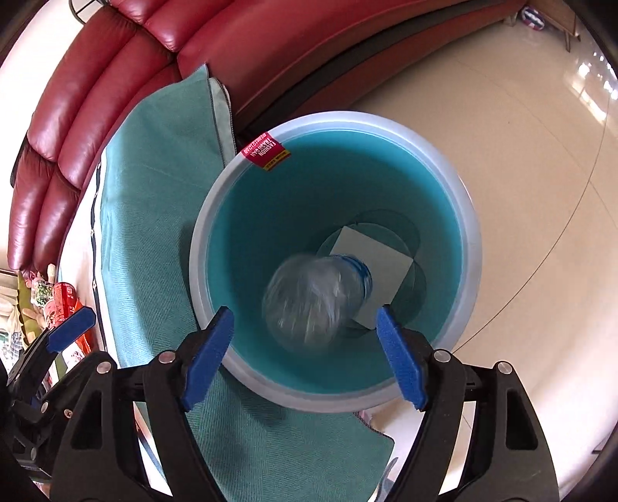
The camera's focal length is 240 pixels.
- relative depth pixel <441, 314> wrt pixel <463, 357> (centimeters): -28.1
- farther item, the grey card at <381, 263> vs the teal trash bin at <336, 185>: grey card
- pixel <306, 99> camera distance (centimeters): 44.0
